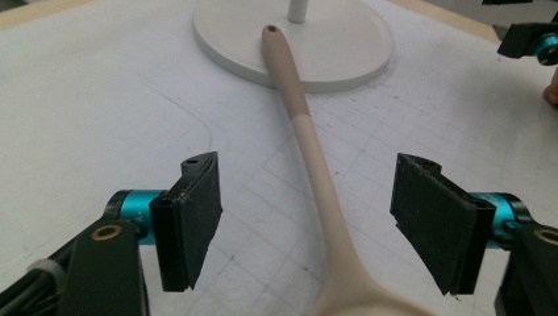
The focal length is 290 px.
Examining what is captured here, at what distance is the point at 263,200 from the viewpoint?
17.7 cm

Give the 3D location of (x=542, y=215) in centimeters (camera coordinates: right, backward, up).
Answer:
(18.3, -19.6, -4.0)

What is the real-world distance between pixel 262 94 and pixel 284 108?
0.94 inches

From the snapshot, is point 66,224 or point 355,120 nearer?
point 66,224

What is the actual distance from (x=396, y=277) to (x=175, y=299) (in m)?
0.12

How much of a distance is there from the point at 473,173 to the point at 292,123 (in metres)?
0.14

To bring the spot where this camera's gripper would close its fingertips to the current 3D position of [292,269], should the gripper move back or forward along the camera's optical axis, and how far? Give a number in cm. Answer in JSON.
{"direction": "forward", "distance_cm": 4.0}

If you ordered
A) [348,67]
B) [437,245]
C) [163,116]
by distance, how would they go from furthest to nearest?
[348,67]
[163,116]
[437,245]

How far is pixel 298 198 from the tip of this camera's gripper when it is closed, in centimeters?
7.0

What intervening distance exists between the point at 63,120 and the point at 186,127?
8.3 centimetres

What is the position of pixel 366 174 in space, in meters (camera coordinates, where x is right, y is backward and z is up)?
(0.061, -0.199, -0.011)

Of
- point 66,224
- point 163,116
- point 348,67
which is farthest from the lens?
point 348,67

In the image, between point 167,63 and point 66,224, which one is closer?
point 66,224

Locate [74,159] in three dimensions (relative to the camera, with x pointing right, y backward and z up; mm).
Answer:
(-129, -179, -1)

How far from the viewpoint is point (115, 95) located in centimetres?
21.7

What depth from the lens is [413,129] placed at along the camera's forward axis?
9.19 inches

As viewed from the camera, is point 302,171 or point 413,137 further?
point 413,137

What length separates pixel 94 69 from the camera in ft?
0.76

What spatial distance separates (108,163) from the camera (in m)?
0.18

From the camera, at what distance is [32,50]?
0.776ft

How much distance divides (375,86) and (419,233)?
20.2cm

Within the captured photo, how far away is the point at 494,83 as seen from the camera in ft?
0.96

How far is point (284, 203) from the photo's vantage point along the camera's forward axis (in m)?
0.18

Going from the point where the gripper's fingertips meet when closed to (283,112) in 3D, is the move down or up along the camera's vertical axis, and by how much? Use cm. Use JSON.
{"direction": "up", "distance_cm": 4.4}

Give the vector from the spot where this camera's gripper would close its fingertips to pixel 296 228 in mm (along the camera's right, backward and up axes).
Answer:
(1, -55, -34)

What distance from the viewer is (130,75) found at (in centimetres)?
23.2

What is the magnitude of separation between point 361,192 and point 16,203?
0.20m
